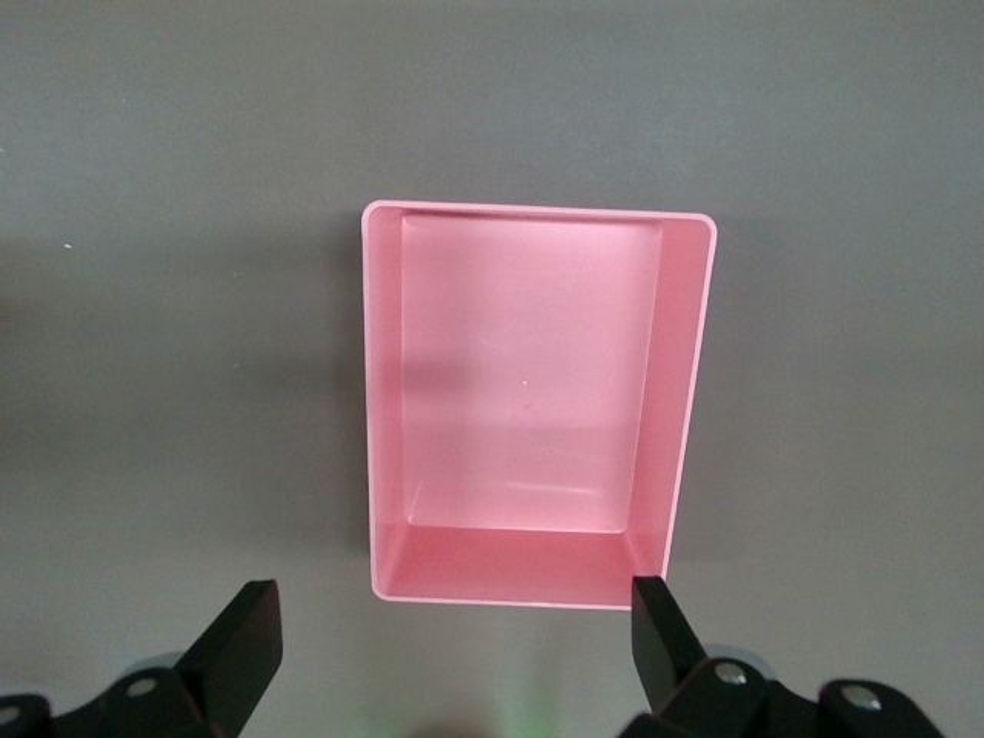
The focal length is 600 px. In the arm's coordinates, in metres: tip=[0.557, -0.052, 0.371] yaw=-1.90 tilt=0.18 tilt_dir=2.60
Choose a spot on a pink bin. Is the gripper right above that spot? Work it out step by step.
Pink bin: at (534, 331)
Spot straight below the gripper: (494, 318)
Gap right in the image ≈ 0.035 m
Gap up in the image ≈ -0.012 m
Image right, in the arm's axes = (cos(yaw), sin(yaw)) = (cos(-1.90), sin(-1.90)) = (-0.323, -0.946)
Image up, in the arm's axes = (-sin(yaw), cos(yaw)) = (0.946, -0.323)
Move = gap right × image right + gap up × image up = 0.035 × (-0.323, -0.946) + (-0.012) × (0.946, -0.323) = (-0.023, -0.029) m
Target = tip + move = (0.557, -0.052) + (-0.023, -0.029) = (0.534, -0.081) m
Length of the move = √((-0.023)² + (-0.029)²) = 0.037 m
Lined up (within 0.02 m)? 0.037 ≥ 0.02, so no
